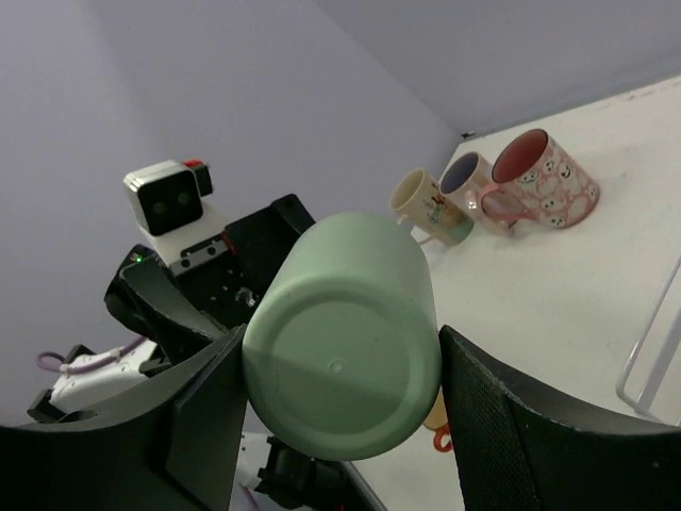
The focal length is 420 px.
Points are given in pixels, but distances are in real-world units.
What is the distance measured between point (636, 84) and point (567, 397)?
0.73 metres

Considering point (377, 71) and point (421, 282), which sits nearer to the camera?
point (421, 282)

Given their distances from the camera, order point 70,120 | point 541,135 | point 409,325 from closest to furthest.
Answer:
point 409,325
point 541,135
point 70,120

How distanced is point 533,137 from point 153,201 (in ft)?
1.60

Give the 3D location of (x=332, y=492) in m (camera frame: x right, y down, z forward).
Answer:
(-0.025, 0.347, 0.626)

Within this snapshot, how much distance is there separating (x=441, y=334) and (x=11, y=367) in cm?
88.1

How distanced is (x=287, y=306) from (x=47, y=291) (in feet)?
2.68

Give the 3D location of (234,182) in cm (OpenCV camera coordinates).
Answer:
(-23.1, -16.0, 84.5)

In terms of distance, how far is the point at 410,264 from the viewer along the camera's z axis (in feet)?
0.42

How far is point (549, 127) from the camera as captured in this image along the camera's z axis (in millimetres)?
733

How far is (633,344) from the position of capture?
0.42 meters

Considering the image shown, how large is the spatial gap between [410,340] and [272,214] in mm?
221

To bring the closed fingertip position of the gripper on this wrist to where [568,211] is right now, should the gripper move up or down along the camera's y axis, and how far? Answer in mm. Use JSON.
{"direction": "up", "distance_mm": 85}

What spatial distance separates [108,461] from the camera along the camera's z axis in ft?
0.17

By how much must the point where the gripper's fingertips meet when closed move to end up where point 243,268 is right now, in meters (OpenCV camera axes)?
(-0.073, -0.013, 0.147)

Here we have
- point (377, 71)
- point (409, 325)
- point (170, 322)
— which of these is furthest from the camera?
point (377, 71)

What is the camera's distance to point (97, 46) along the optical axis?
73.7cm

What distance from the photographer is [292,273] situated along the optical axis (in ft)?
0.37

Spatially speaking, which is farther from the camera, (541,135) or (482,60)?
(482,60)

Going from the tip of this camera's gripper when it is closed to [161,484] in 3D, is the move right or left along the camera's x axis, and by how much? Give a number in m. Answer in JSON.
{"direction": "left", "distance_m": 0.028}

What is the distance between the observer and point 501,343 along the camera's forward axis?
0.56 metres

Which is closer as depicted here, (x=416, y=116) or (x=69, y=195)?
(x=69, y=195)

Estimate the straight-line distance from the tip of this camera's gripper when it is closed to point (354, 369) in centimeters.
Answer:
4.2

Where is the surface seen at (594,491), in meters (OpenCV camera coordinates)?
(0.029, 0.027, 0.049)

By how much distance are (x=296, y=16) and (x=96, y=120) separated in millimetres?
447

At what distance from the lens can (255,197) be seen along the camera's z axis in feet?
2.83

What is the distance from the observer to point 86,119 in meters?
0.74
